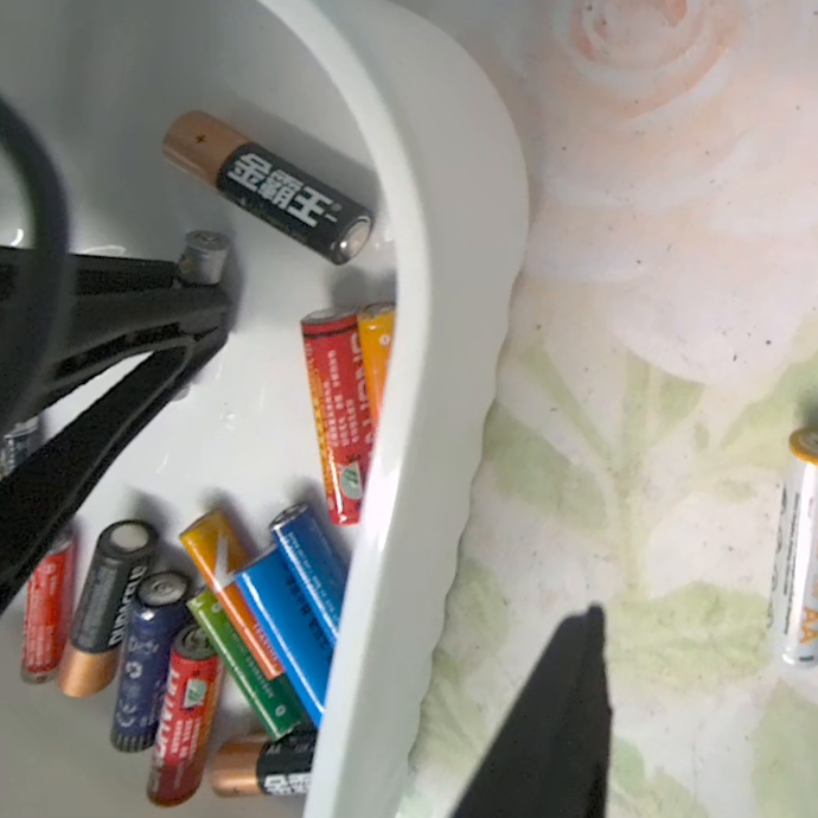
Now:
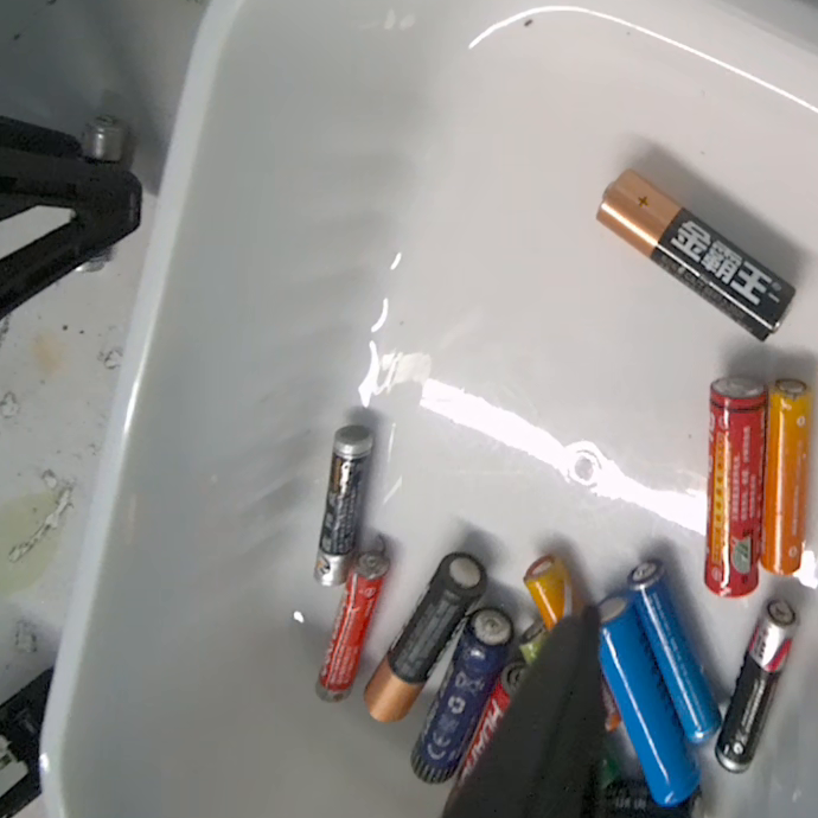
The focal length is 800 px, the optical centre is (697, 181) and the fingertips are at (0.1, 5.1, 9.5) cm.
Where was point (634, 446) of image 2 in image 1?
[268, 389]
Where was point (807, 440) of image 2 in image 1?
[387, 357]
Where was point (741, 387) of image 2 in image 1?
[334, 314]
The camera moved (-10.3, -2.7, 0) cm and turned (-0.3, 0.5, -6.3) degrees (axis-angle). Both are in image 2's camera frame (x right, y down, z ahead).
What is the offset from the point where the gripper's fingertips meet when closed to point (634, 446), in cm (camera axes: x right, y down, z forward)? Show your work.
Match in image 1: (268, 389)
Lens distortion: small
With the camera's turn undone = (268, 389) rotated by (0.3, -0.5, 6.3) degrees = (239, 337)
Disparity in x = 239 − 634 = -395 px
Pixels from centre = 239 − 697 = -458 px
Depth = (focal length × move right − pixels from centre × move ahead) / disparity = (800 × (-10.3) − (-458) × 0) / (-395) = (-8240 − 0) / (-395) = -8240 / (-395) = 20.9 cm
Right of the camera ≈ -1.6 cm
Down from the camera ≈ 6.5 cm
From the fingertips = (right, down, depth) − fingertips = (-1.6, 6.5, 20.9) − (0.1, 5.1, 9.5) = (-1.7, 1.4, 11.4) cm
Would the fingertips close on that exact spot? no
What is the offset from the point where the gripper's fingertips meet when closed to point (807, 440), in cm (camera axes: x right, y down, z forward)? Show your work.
Match in image 1: (387, 357)
Lens distortion: small
With the camera's turn undone = (387, 357) rotated by (0.3, -0.5, 6.3) degrees = (362, 318)
Disparity in x = 362 − 807 = -445 px
Pixels from centre = 362 − 697 = -335 px
Depth = (focal length × move right − pixels from centre × move ahead) / disparity = (800 × (-10.3) − (-335) × 0) / (-445) = (-8240 − 0) / (-445) = -8240 / (-445) = 18.5 cm
Right of the camera ≈ 2.6 cm
Down from the camera ≈ 5.6 cm
From the fingertips = (right, down, depth) − fingertips = (2.6, 5.6, 18.5) − (0.1, 5.1, 9.5) = (2.5, 0.5, 9.0) cm
Would the fingertips close on that exact spot? no
